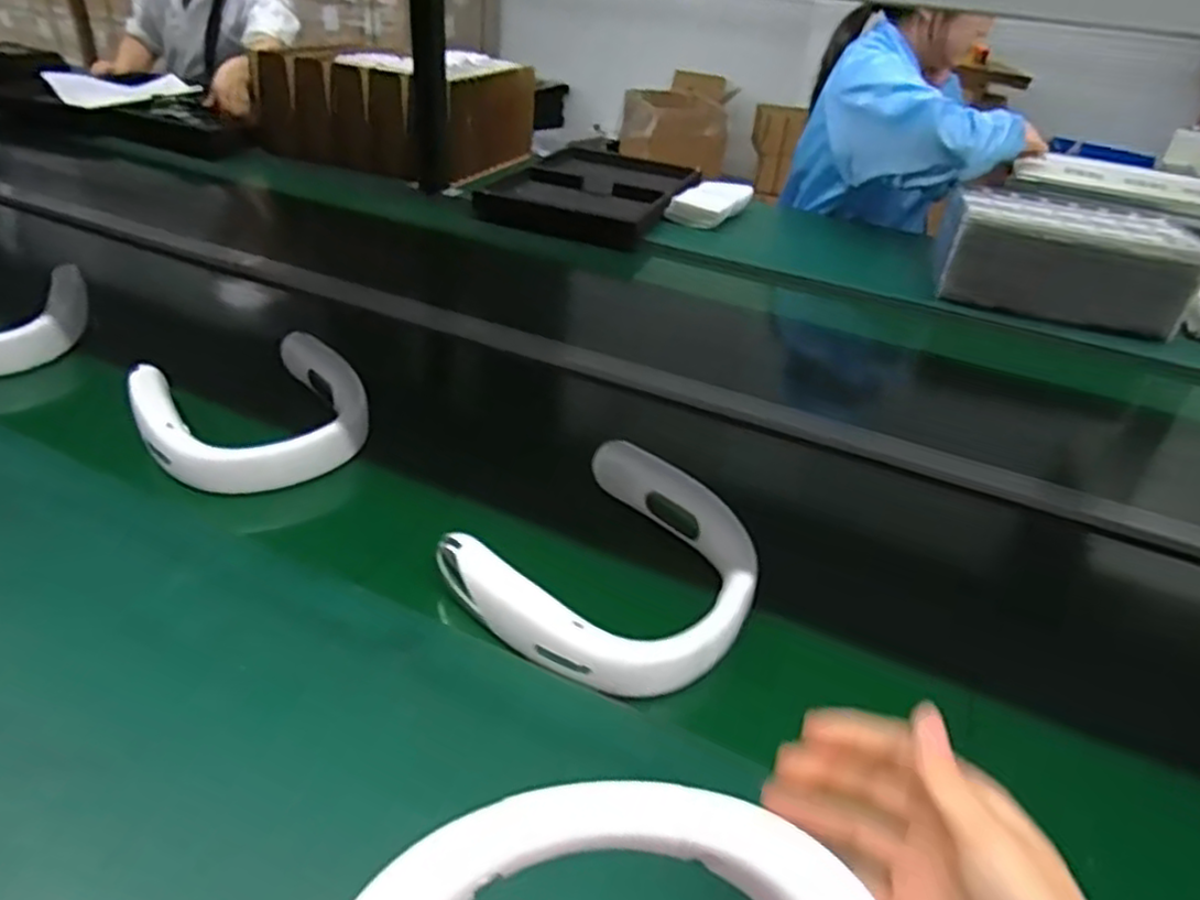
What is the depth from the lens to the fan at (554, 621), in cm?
56.6
